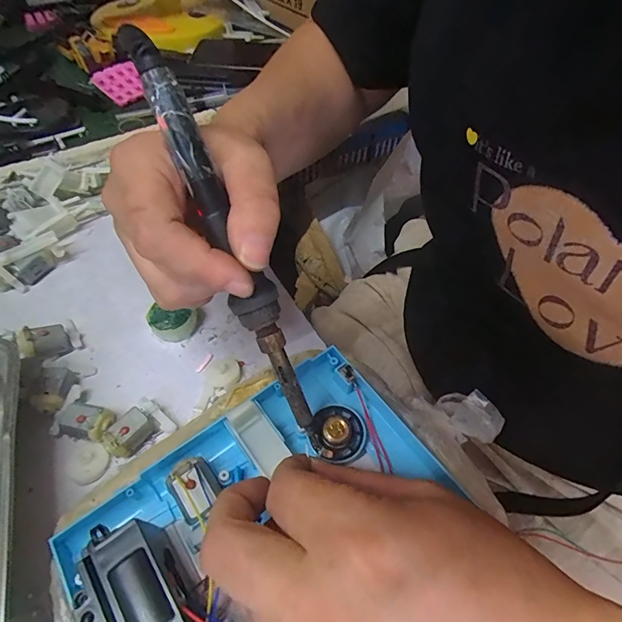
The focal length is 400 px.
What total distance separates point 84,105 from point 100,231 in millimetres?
206

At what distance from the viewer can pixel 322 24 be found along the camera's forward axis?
0.328 meters

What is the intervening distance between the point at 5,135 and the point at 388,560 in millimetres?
523

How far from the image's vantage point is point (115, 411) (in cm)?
25.9

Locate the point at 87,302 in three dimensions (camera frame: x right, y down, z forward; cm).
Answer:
(-17.2, -0.7, 31.1)

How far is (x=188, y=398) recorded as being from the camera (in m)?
0.266

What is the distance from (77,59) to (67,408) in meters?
0.508

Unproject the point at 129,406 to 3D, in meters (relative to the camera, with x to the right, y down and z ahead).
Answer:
(-0.118, 0.062, 0.262)

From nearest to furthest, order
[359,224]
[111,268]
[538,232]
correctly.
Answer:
[538,232]
[111,268]
[359,224]

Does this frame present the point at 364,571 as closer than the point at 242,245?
Yes

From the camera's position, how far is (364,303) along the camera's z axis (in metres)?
0.380

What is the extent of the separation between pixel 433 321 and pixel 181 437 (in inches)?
7.96

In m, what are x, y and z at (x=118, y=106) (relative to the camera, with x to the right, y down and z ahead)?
(-0.224, -0.238, 0.471)

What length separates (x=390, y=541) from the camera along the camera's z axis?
12.1 centimetres

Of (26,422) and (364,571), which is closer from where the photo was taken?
(364,571)

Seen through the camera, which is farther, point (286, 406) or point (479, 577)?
point (286, 406)

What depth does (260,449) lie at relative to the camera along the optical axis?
207 millimetres

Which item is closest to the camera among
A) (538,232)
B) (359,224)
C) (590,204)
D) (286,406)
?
(590,204)

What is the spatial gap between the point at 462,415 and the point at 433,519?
4.47 inches

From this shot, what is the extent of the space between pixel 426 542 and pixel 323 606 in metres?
0.035

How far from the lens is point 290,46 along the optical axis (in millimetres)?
340

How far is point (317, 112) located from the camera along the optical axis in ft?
1.014

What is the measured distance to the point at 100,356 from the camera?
28.3cm
